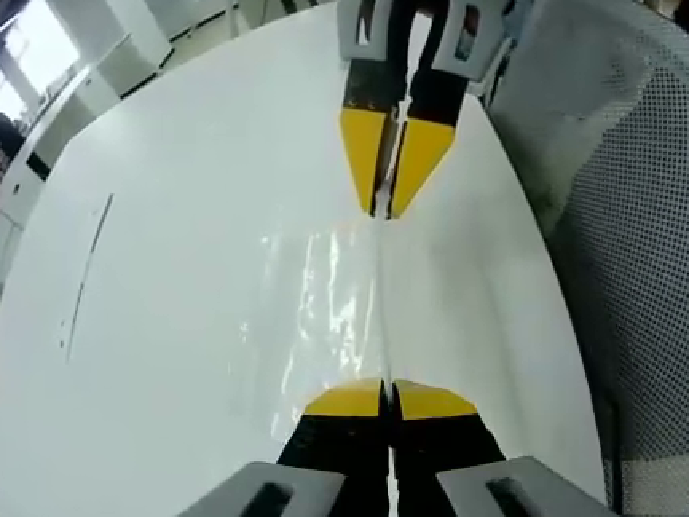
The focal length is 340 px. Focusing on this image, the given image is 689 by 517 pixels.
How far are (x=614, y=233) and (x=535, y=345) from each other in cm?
9.7

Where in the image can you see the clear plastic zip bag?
[330, 302]

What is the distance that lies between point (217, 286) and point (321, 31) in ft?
1.625

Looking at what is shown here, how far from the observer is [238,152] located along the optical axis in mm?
401

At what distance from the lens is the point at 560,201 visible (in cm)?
22.9

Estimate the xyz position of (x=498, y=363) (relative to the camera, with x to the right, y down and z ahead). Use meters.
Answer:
(0.099, 0.071, 0.200)

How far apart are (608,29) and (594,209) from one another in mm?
138

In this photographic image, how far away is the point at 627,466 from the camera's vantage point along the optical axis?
139mm

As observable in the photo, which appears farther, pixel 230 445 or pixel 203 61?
pixel 203 61

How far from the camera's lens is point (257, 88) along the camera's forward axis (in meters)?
0.475

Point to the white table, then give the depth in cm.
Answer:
[166,319], 31.3 cm

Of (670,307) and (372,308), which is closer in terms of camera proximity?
(670,307)

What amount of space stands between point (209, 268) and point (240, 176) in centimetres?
11.8

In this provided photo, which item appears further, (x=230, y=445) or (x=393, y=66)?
(x=230, y=445)

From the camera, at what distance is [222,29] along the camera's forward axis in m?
3.072

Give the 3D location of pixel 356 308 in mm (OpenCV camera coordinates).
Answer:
(9, 38, 253)

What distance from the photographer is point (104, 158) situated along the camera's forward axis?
0.602m

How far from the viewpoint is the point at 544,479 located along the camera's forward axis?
0.049 m

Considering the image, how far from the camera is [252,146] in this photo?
39.7cm
